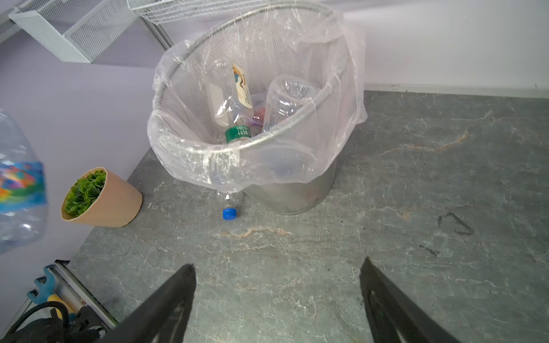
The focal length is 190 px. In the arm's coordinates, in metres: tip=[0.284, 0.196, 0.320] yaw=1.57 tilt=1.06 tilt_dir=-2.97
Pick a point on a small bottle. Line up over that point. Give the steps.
Small bottle: pixel (231, 109)
Spot straight below the gripper: (326, 289)
Offset right in the picture: about -0.093 m
Offset up in the picture: about 0.221 m
Picture right, in the arm's axes = (cos(yaw), sin(yaw)) = (cos(1.57), sin(1.57)) = (0.001, 1.000)
Picture up, in the arm's axes = (-sin(yaw), cos(yaw)) = (-1.000, 0.001)
Move = offset right * picture right + offset up * picture up = -0.093 * (0.001, 1.000) + 0.221 * (-1.000, 0.001) = (-0.221, -0.093) m
New position = tip + move = (0.284, 0.196) + (-0.221, -0.093) = (0.063, 0.103) m
Length of the move = sqrt((-0.221)^2 + (-0.093)^2) = 0.240 m
Lined up to begin with (within 0.02 m)? 0.240 >= 0.02, so no
